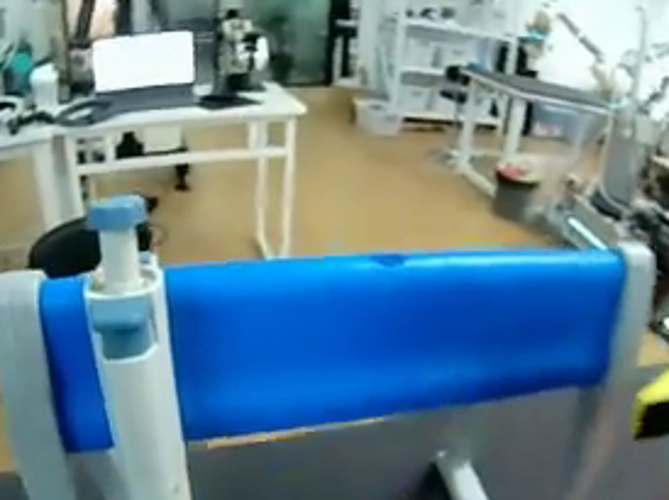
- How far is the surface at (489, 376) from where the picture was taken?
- Maybe 223 mm.
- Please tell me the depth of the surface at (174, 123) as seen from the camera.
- Around 1506 mm.
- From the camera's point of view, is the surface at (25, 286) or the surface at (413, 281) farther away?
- Looks like the surface at (413, 281).
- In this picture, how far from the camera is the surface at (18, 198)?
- Approximately 2703 mm.
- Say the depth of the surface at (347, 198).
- The surface at (347, 198) sits about 2944 mm away.
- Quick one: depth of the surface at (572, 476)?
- Looks like 265 mm.
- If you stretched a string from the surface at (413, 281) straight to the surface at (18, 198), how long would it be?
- Estimated: 3162 mm.
